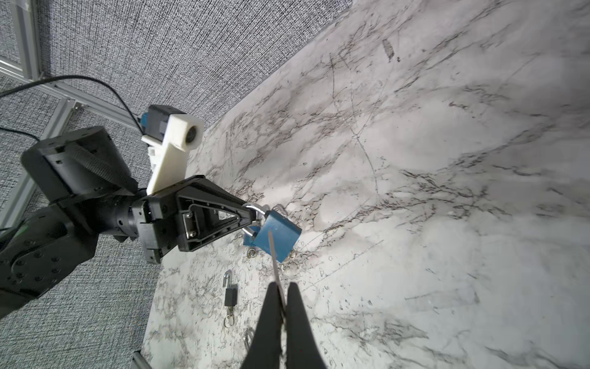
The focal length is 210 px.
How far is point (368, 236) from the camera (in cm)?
25.0
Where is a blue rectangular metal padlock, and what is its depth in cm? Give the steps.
Pixel: (285, 231)
Endpoints: (262, 226), (293, 246)
Apparent span = √((293 − 262)² + (246 − 226)²) = 37 px
Physical span ≈ 3.8 cm
Depth = focal length × physical span / apparent span = 210 × 3.8 / 37 = 21.6 cm
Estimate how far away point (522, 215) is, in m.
0.169
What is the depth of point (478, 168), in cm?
19.6
